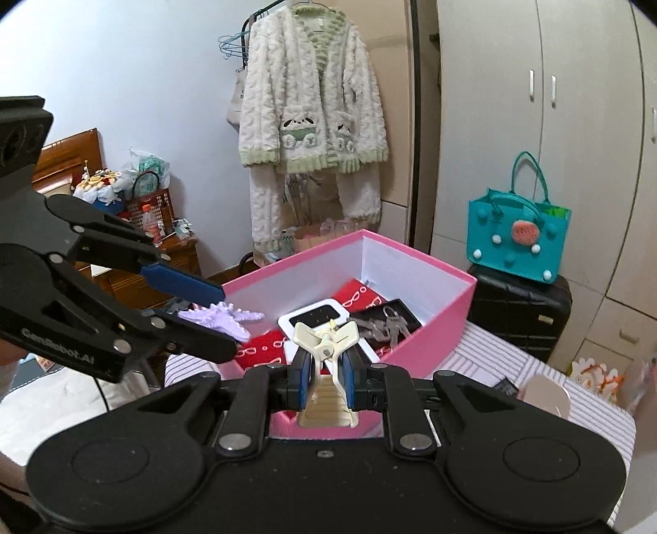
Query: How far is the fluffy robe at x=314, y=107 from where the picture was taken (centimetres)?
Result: roughly 90.7 cm
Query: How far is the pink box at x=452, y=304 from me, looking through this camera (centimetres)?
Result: roughly 31.0 cm
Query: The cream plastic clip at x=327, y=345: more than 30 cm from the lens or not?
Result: no
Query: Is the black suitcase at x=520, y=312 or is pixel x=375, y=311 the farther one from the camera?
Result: the black suitcase at x=520, y=312
